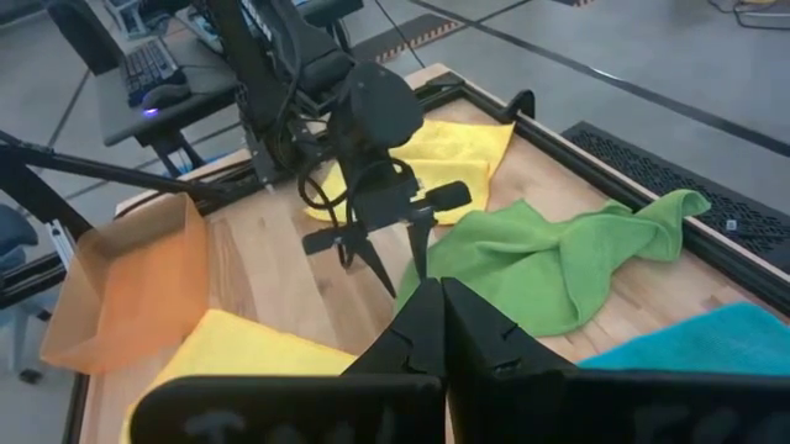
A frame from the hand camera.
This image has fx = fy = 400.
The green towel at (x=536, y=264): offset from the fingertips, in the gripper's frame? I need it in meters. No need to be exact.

0.15 m to the right / 0.15 m down / 0.32 m forward.

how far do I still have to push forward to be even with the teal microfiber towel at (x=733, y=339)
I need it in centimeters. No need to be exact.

22 cm.

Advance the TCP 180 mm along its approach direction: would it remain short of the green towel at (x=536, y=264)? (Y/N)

Y.

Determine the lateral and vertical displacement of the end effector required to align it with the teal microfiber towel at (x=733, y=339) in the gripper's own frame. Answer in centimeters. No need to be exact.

31 cm to the right / 18 cm down.

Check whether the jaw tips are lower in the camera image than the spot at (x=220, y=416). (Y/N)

N.

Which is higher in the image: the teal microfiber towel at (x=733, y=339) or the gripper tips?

The gripper tips.

